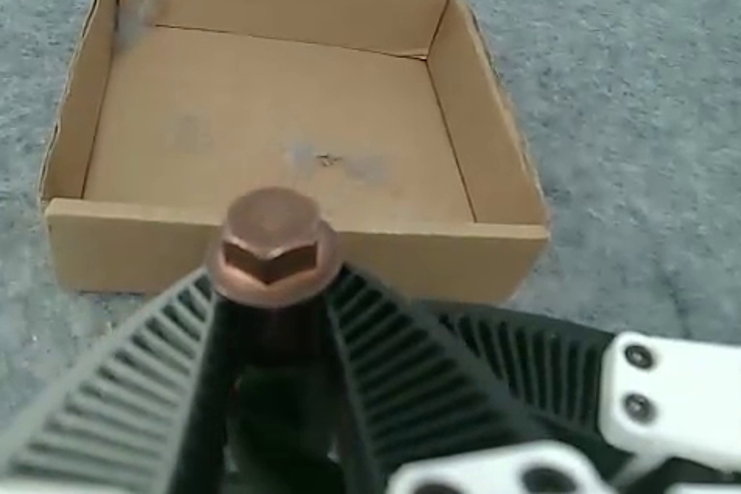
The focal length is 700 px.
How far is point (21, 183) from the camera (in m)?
0.312
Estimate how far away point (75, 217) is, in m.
0.242
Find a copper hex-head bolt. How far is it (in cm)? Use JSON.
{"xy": [274, 256], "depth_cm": 11.0}
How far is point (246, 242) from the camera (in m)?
0.111
